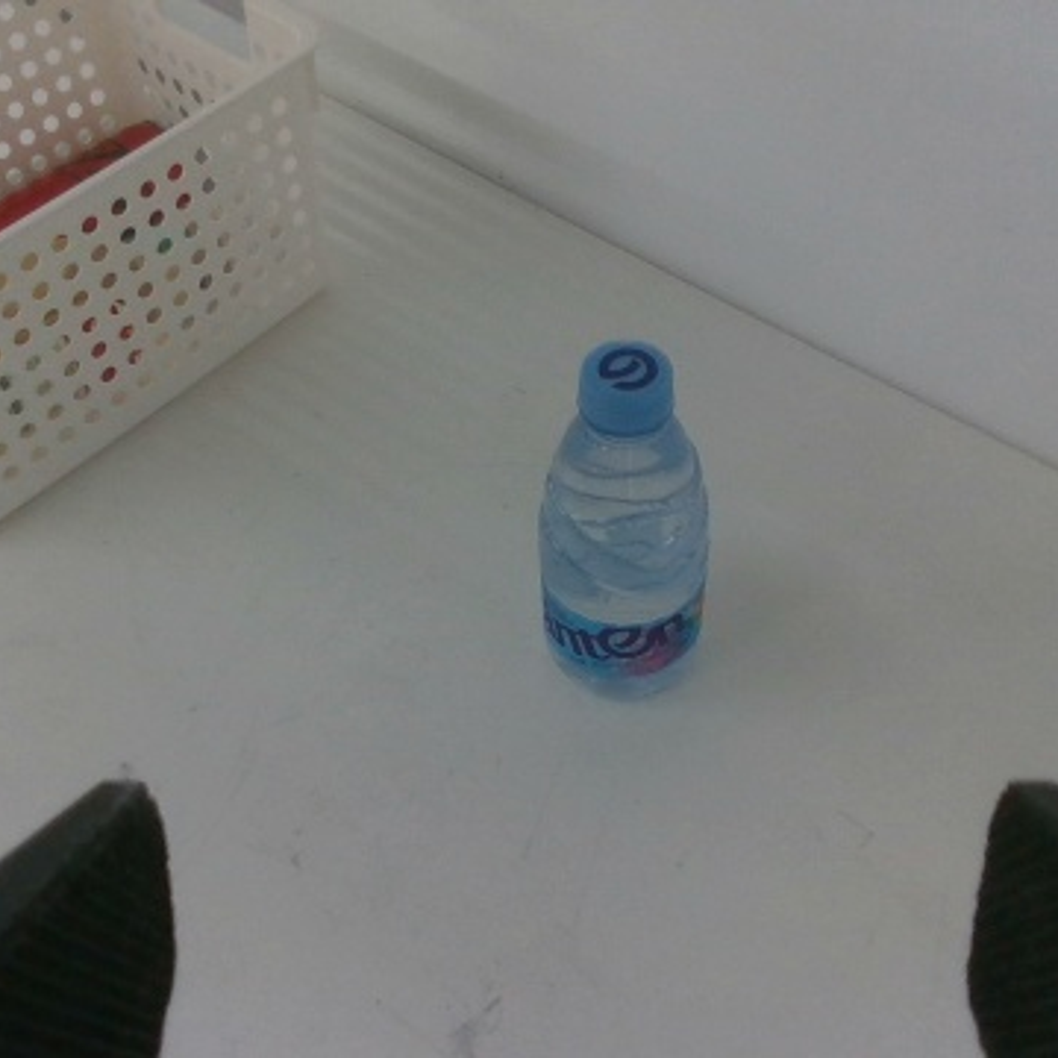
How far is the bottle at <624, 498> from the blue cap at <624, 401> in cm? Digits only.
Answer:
4.3
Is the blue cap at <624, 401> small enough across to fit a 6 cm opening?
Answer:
yes
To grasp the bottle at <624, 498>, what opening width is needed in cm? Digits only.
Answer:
5.8
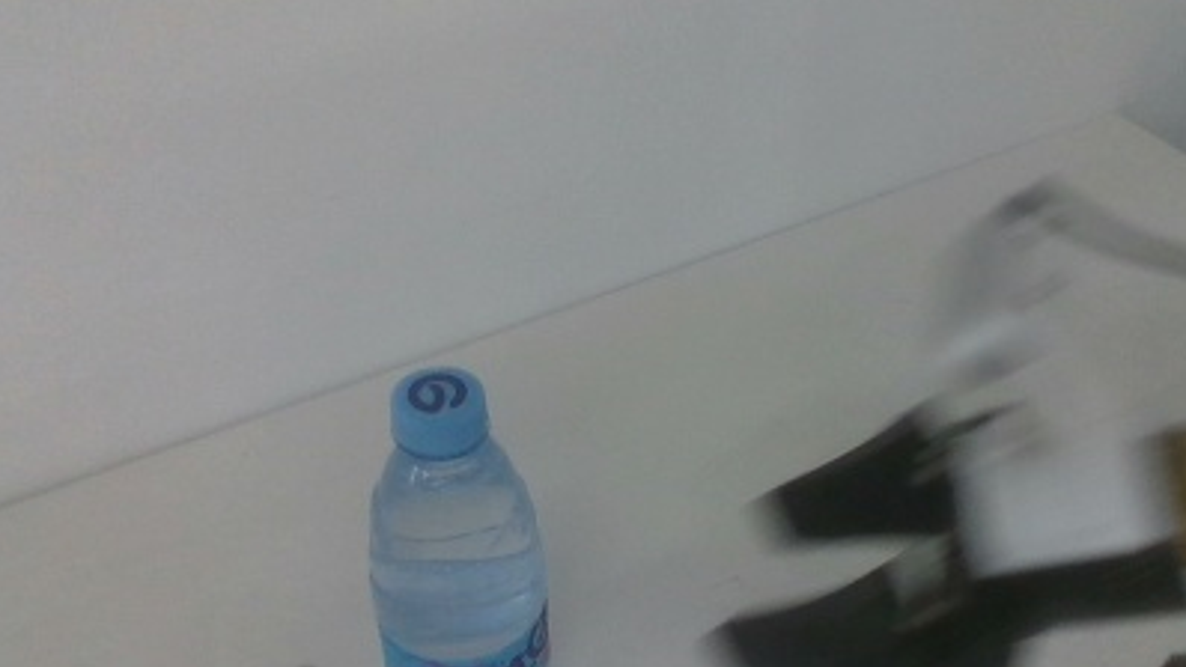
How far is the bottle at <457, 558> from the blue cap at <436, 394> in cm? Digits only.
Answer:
6.0
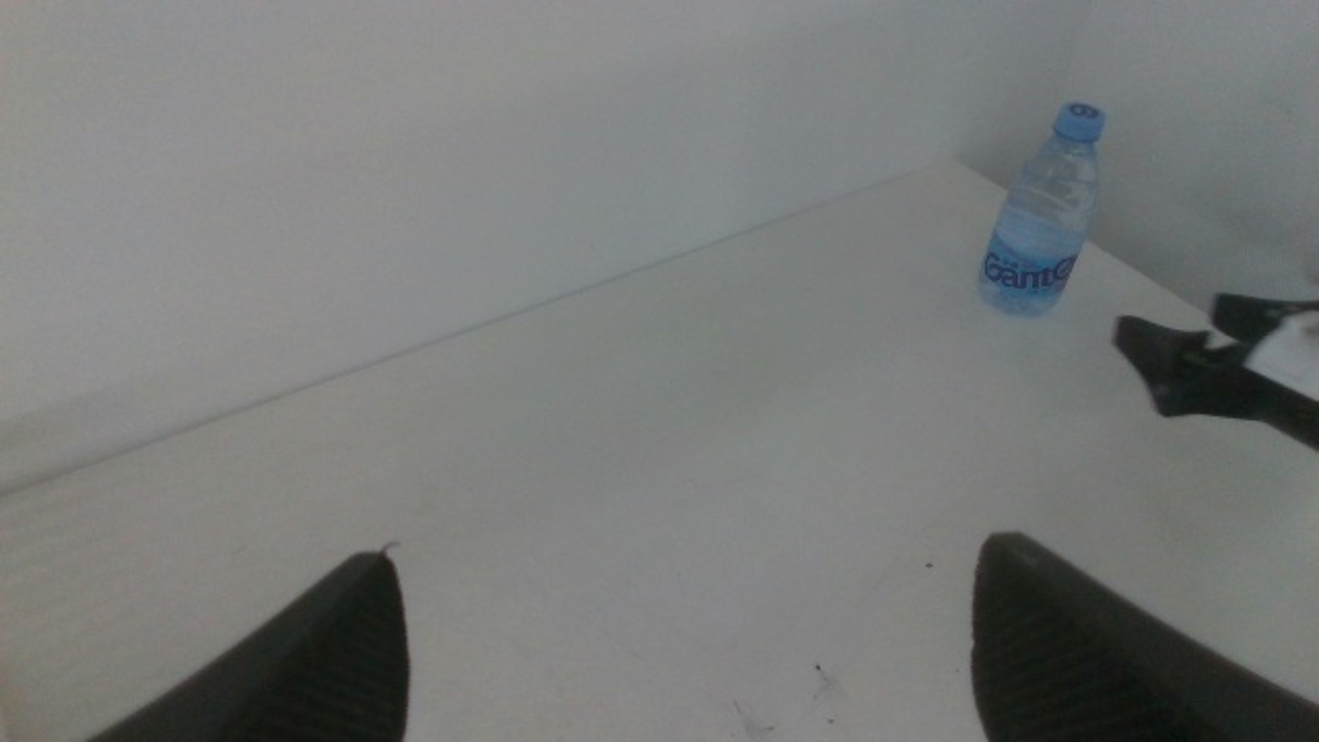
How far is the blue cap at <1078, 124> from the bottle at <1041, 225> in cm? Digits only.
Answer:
7.5
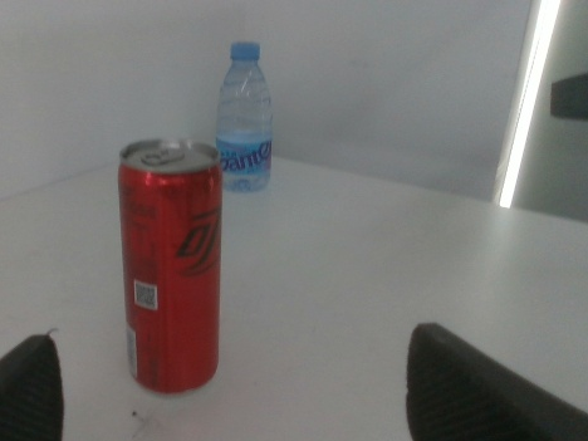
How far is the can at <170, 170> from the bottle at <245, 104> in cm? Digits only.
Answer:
35.8
